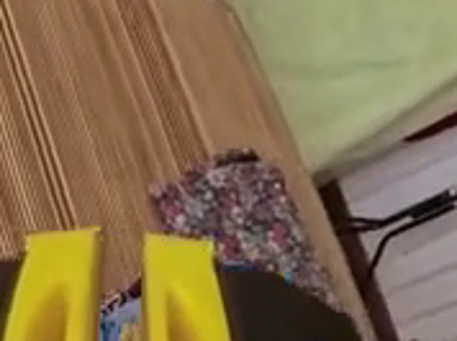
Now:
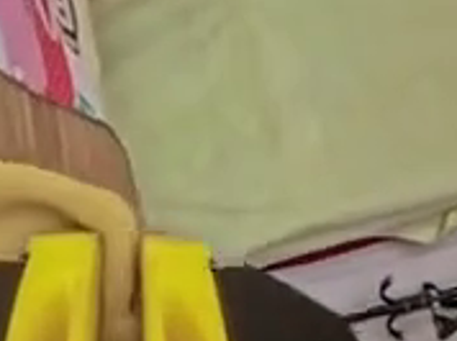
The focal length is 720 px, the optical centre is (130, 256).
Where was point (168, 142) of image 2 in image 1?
[312, 11]
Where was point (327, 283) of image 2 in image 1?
out of view
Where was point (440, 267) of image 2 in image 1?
out of view
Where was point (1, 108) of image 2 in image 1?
out of view
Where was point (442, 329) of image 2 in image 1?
out of view
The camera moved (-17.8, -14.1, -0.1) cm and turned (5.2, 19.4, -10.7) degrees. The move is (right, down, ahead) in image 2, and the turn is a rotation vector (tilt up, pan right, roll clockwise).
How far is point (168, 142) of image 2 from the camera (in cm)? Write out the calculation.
Same point in image 1: (312, 11)
Lens distortion: too large to triangulate
Depth ≈ 217.5 cm
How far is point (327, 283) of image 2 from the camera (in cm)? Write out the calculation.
Same point in image 1: out of view, so can't triangulate
Depth ≈ 241.7 cm
